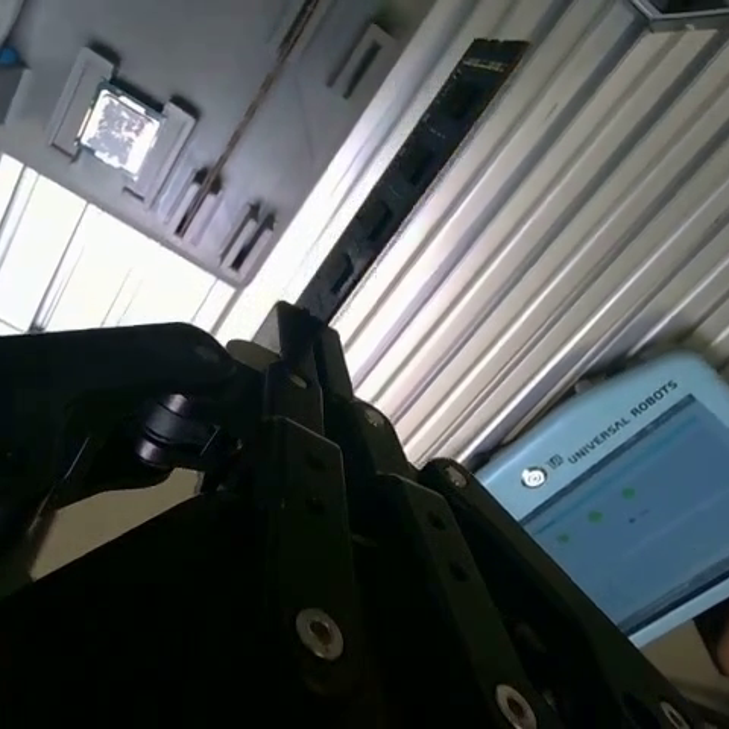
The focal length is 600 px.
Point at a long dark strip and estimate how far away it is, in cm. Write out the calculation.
Position in the image: (401, 189)
Edge pixels: (310, 309), (502, 41)
Size in the image = √((502 - 310)² + (309 - 41)²) = 330 px
Physical size ≈ 7.5 cm
Depth = focal length · physical size / size in the image = 600 · 7.5 / 330 = 13.6 cm
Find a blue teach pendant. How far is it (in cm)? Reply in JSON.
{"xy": [629, 486], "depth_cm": 40.4}
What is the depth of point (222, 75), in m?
0.307
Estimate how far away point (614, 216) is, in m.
0.347
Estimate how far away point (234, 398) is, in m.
0.107
